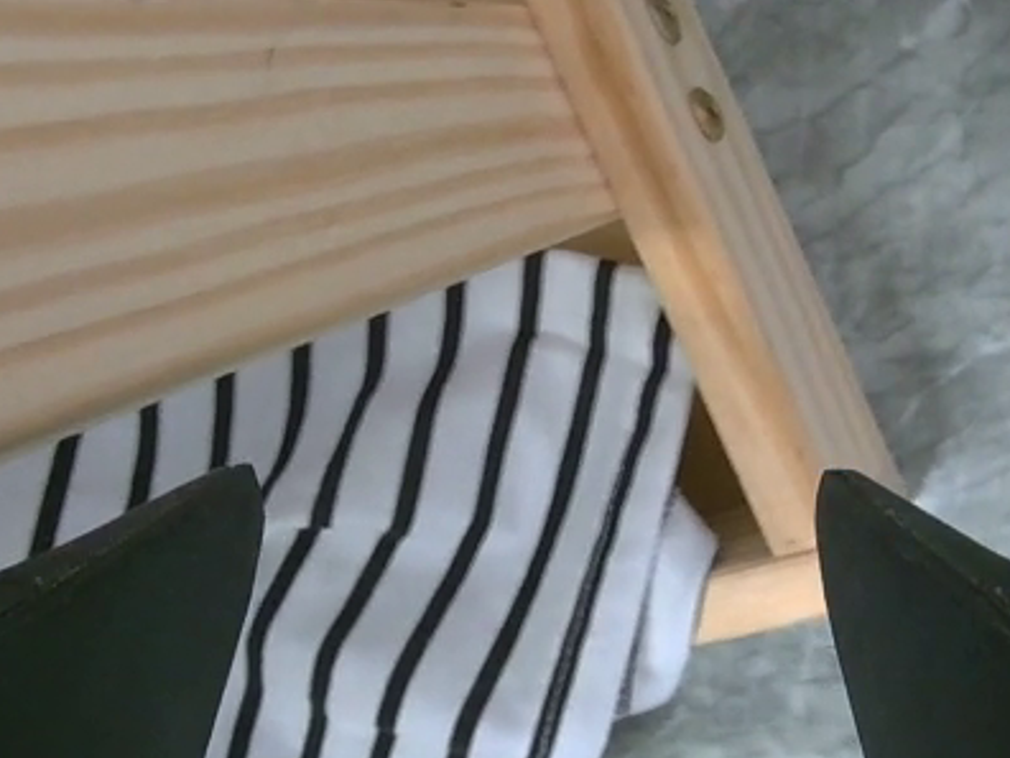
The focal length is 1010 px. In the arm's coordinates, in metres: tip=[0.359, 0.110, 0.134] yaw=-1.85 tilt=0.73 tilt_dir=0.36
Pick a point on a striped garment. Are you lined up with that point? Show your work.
Striped garment: at (483, 562)
Where the gripper would land if lowered vertically: (708, 364)
Error right in the picture: about -0.051 m
Error up in the picture: about -0.054 m
Picture right, in the arm's axes = (cos(yaw), sin(yaw)) = (cos(-1.85), sin(-1.85)) = (-0.276, -0.961)
Picture up, in the arm's axes = (-sin(yaw), cos(yaw)) = (0.961, -0.276)
Move = error right * picture right + error up * picture up = -0.051 * (-0.276, -0.961) + (-0.054) * (0.961, -0.276) = (-0.038, 0.064) m
Target = tip + move = (0.359, 0.110) + (-0.038, 0.064) = (0.321, 0.174) m
Distance to move = sqrt((-0.038)^2 + 0.064^2) = 0.074 m
Lined up (within 0.02 m)? 0.074 >= 0.02, so no
